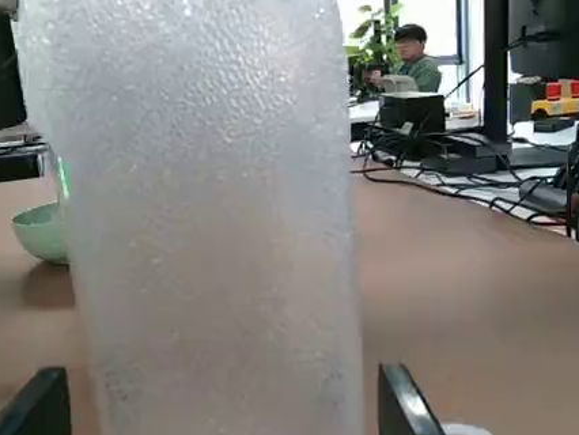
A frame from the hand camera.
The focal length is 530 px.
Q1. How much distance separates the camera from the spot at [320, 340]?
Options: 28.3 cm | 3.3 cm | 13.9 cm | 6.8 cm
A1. 13.9 cm

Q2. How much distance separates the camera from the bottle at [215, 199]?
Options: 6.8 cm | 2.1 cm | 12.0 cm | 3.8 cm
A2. 12.0 cm

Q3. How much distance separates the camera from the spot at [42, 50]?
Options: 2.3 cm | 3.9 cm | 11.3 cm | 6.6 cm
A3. 11.3 cm

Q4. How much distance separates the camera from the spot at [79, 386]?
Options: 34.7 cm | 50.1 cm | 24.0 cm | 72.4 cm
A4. 34.7 cm

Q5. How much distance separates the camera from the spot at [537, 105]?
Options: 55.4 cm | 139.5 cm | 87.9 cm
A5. 139.5 cm

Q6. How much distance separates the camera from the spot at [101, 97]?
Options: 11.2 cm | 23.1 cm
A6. 11.2 cm

